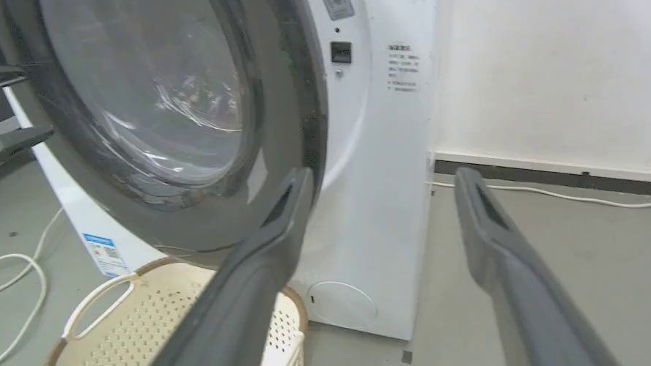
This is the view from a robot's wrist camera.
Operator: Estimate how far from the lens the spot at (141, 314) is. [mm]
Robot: About 601 mm
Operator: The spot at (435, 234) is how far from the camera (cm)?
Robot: About 79.4 cm
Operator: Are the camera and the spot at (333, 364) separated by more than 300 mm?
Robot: Yes
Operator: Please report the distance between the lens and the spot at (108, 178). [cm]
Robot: About 51.9 cm
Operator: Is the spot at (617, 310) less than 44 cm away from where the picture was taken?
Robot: No
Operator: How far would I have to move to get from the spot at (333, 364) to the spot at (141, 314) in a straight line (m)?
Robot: About 0.307 m
